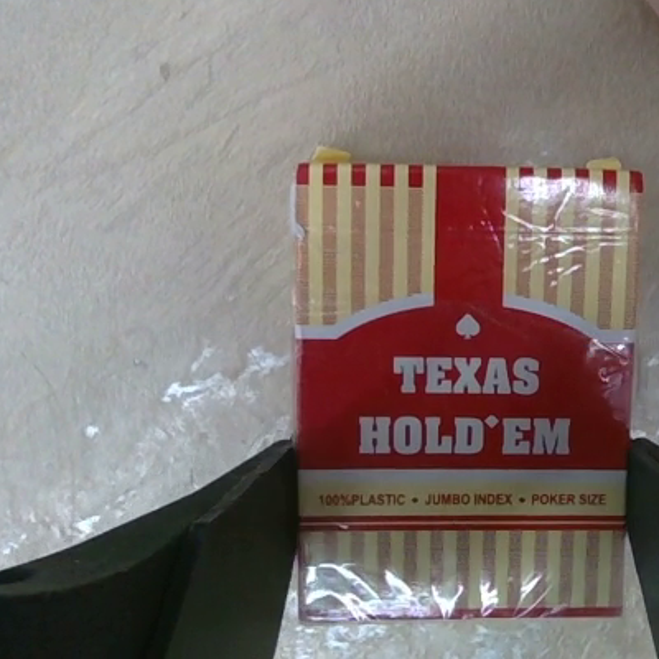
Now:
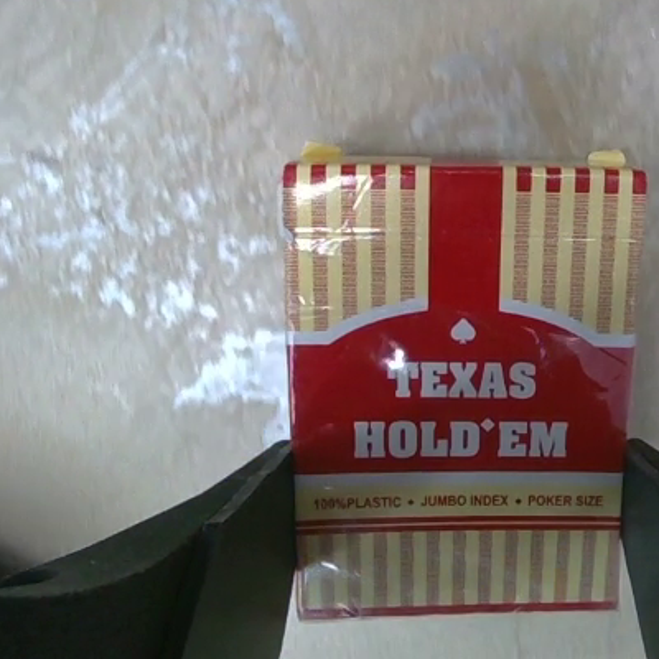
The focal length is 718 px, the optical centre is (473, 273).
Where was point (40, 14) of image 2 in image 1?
[138, 442]
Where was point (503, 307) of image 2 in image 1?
moved
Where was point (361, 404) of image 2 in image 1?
moved
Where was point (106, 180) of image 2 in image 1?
hidden
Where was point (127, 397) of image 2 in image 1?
out of view
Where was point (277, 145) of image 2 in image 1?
hidden
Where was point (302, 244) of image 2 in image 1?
moved
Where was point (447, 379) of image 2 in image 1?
moved
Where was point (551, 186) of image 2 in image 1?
moved
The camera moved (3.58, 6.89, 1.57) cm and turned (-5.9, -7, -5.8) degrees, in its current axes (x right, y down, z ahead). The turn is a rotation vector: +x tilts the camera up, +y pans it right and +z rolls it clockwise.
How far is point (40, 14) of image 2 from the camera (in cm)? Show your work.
In image 1: (138, 442)
Lens distortion: too large to triangulate
Depth ≈ 15.0 cm
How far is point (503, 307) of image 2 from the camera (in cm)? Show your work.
In image 1: it moved, so can't triangulate
Depth ≈ 12.5 cm
